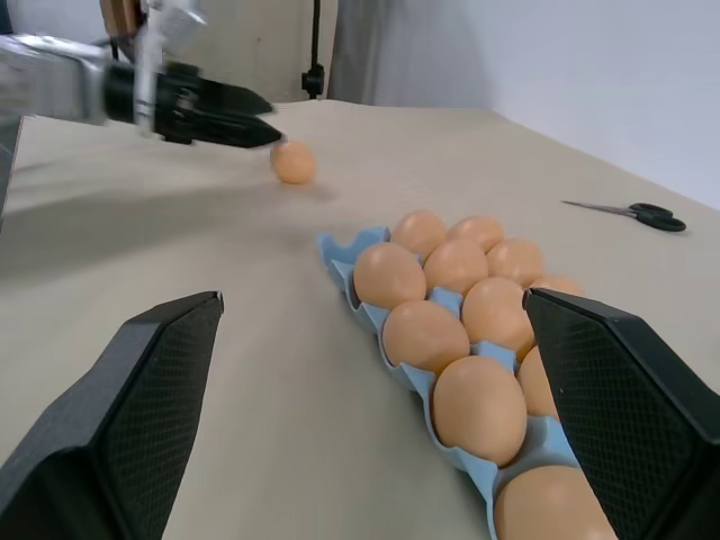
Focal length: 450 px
Okay, the carton versus the egg: which one's closer to the camera? Answer in a sentence.
Answer:
The carton is the nearer one.
the egg how wide
Answer in m. No need to be exact. Answer in a sentence.
Answer:
I'd estimate 0.04 m.
